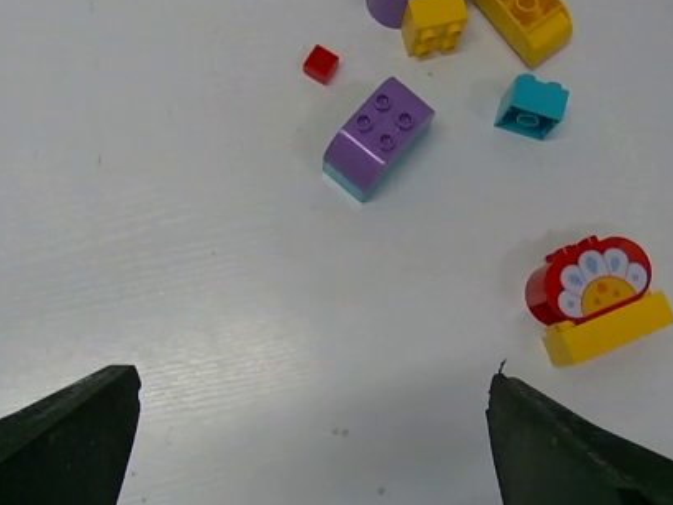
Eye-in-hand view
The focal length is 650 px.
From the viewpoint of someone standing in front of the camera but facing away from the lens, on which side, left or right, does the purple brick at 392,119 sit relative to the small teal block at 530,111?
Answer: Left
Reading the image line by line, starting at the top like a page of text, which of the yellow brick at 436,18 or the small teal block at 530,111 comes earlier?
Answer: The yellow brick
Sweeping your eyes across this photo in one direction, from which side, left or right, should you start so that the purple brick at 392,119 is seen before the small teal block at 530,111?
Answer: Left
